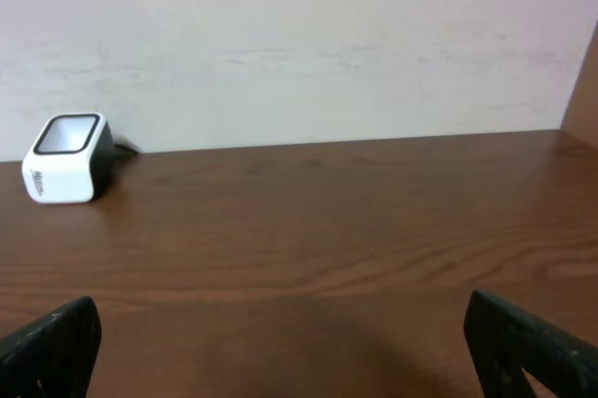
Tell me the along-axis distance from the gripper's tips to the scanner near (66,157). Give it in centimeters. 35.2 cm
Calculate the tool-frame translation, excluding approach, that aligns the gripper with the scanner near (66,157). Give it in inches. Left: 10.4 in; down: 2.7 in
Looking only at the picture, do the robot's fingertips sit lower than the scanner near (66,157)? Yes
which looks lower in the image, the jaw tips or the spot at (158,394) The spot at (158,394)
